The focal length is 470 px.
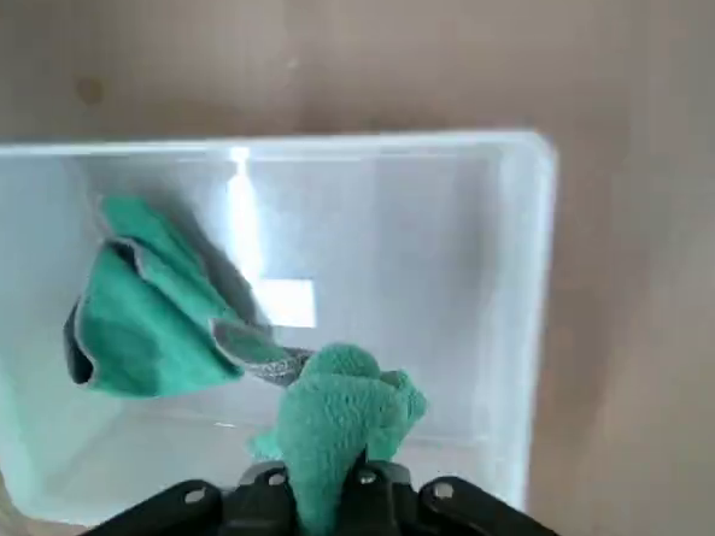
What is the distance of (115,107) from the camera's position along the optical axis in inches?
12.12

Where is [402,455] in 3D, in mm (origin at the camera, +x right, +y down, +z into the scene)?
(33, 138, 341)

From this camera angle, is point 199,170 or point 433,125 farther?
point 199,170

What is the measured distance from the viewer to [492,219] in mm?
283

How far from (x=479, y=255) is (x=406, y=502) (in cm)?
20.8

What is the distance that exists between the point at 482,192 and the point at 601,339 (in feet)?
0.413

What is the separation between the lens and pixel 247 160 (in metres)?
0.300

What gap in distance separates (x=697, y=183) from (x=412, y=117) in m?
0.165

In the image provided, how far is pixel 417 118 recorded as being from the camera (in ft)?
0.899

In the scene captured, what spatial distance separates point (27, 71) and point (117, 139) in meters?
0.072

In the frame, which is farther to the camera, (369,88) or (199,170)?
(199,170)

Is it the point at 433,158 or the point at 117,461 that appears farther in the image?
the point at 117,461

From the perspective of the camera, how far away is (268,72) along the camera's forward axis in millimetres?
282

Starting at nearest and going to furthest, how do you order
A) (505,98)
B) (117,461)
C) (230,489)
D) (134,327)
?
1. (230,489)
2. (505,98)
3. (134,327)
4. (117,461)

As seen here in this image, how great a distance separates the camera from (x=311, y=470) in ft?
0.362

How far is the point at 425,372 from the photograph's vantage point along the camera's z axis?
326mm

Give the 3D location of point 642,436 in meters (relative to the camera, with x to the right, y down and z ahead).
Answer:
(0.198, 0.118, 0.320)

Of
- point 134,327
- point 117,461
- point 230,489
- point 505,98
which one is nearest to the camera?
point 230,489

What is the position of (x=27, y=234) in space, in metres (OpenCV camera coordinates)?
(-0.193, -0.020, 0.272)

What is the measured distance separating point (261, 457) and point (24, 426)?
234 mm

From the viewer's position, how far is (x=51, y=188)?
0.291 meters

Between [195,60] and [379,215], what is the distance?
0.148m

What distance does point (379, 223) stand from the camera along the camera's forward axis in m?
0.295
